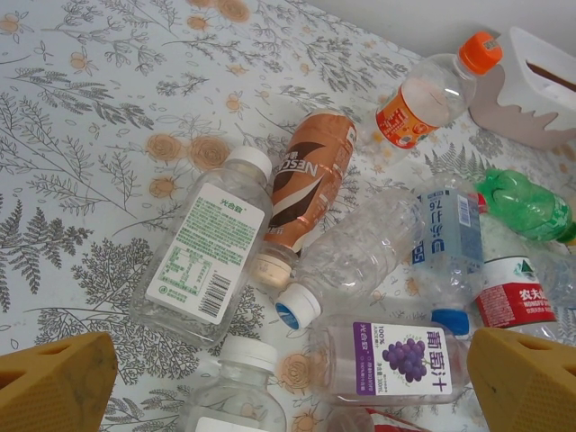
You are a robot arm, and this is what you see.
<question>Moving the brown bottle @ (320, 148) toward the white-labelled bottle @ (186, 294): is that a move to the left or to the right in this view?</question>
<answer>left</answer>
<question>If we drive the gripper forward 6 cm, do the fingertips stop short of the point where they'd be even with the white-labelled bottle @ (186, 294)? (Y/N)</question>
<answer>Y</answer>
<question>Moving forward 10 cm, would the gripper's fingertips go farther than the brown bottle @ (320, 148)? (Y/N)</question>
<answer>N</answer>
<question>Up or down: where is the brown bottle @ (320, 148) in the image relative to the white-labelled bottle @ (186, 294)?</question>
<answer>up</answer>
